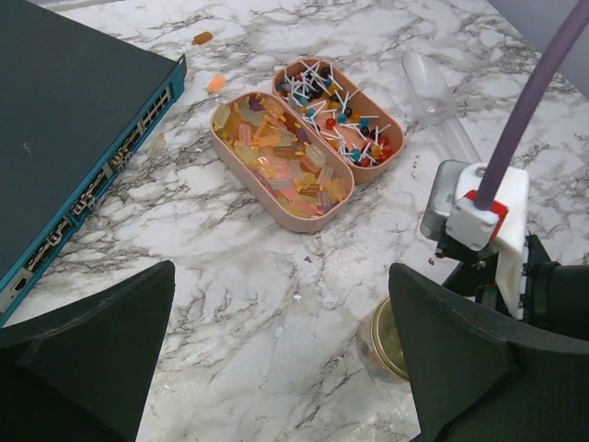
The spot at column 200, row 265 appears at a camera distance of 39 centimeters.
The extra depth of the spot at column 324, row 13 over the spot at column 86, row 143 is 22 centimeters.
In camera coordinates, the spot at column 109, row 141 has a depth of 39 centimeters.
